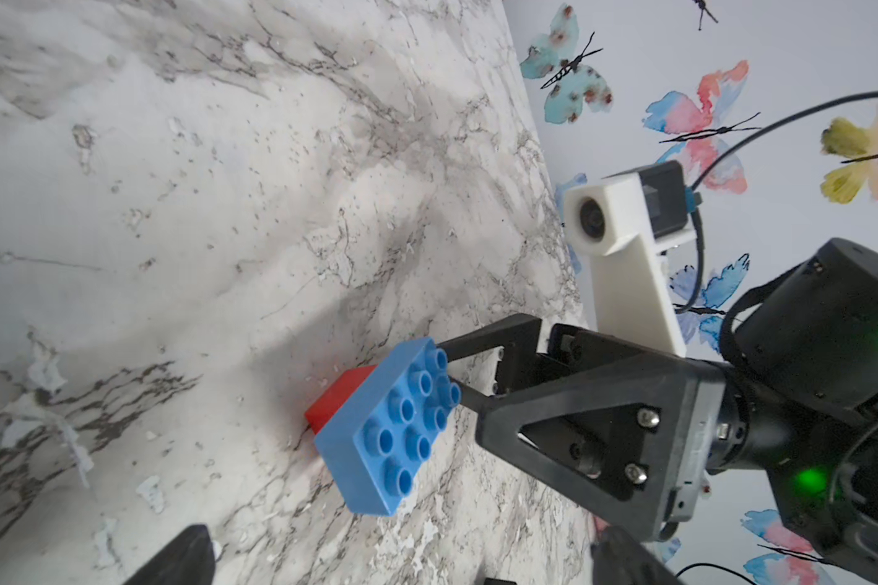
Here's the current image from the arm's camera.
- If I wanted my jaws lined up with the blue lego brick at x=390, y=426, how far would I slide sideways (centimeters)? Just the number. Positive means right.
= -0.4
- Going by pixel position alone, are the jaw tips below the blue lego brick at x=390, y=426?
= yes
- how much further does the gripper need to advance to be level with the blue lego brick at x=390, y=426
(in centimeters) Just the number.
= 5.1
